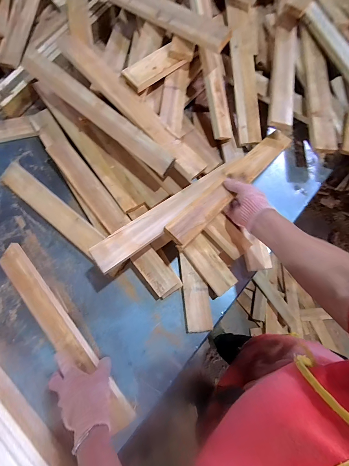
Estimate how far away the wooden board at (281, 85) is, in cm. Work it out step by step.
Edge pixels: (286, 29), (279, 129)
True span ~ 29.9 cm
Span in pixels = sqrt((286 - 279)**2 + (129 - 29)**2) = 100 px
Focal length ~ 230 px
Depth = focal length * true span / span in pixels = 230 * 29.9 / 100 = 68.8 cm
